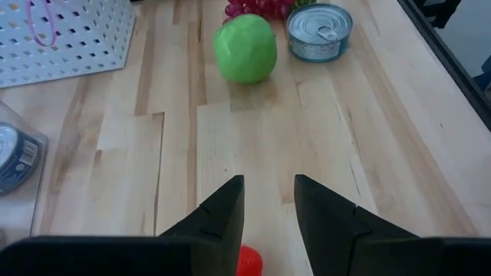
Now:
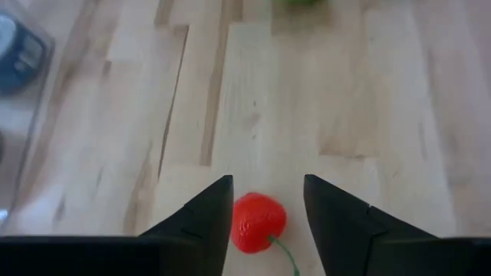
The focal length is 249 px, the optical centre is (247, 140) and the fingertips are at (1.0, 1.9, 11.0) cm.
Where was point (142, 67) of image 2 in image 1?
[128, 152]
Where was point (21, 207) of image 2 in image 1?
out of view
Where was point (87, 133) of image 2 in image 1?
[86, 215]
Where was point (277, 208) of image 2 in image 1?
[253, 254]
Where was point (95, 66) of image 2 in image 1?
[87, 156]
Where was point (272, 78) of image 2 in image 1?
[237, 147]
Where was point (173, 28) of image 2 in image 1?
[151, 116]
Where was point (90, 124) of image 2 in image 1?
[87, 207]
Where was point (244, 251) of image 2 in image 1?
out of view
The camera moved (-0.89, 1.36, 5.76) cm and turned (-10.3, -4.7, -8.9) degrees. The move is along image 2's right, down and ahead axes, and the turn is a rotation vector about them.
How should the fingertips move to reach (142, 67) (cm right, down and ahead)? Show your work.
Match in image 1: (128, 152)
Lens distortion: small
With the camera's turn undone = (128, 152) rotated by (10.3, 4.7, 8.9) degrees = (154, 91)
Parallax in y = 91 − 67 = 24 px
Pixels from centre = 91 − 140 = -49 px
Depth = (focal length × move down − pixels from centre × move ahead) ÷ parallax = (249 × 1.36 − (-49) × 5.76) ÷ 24 = (338.64 − (-282.24)) ÷ 24 = 620.88 ÷ 24 = 25.9 cm
Right of the camera = (x − centre x) × depth ÷ focal length = (142 − 247) × 25.9 ÷ 249 = -10.9 cm
Down from the camera = (y − centre y) × depth ÷ focal length = (67 − 140) × 25.9 ÷ 249 = -7.6 cm
Offset = (right, down, depth) − fingertips = (-10.9, -7.6, 25.9) − (1.0, 1.9, 11.0) = (-11.9, -9.5, 14.9) cm
Is that point where the fingertips would close? no
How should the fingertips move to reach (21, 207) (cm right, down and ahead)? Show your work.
Match in image 1: out of view, so can't triangulate
Depth ≈ 21.5 cm
Right of the camera ≈ -19.8 cm
Down from the camera ≈ 5.9 cm
Offset = (right, down, depth) − fingertips = (-19.8, 5.9, 21.5) − (1.0, 1.9, 11.0) = (-20.8, 4.0, 10.5) cm
Is that point where the fingertips would close? no
